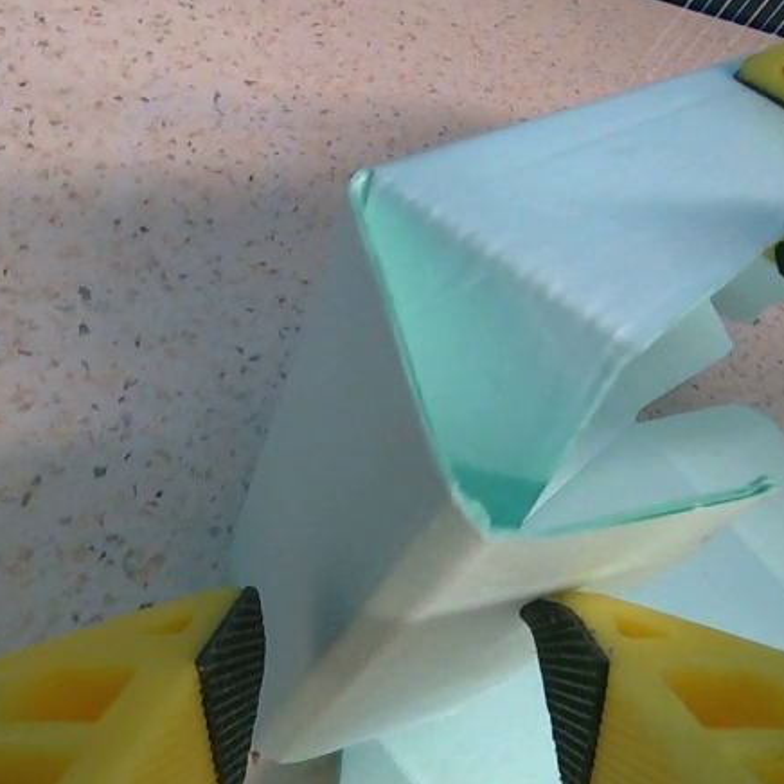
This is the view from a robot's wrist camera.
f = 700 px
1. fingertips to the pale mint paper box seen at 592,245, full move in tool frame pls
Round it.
right by 2cm; up by 5cm; forward by 1cm
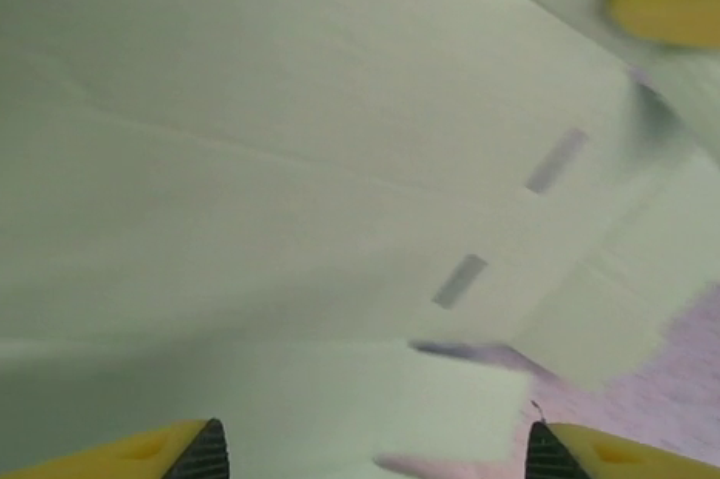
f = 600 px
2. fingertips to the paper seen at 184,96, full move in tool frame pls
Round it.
left by 3cm; up by 5cm; forward by 3cm
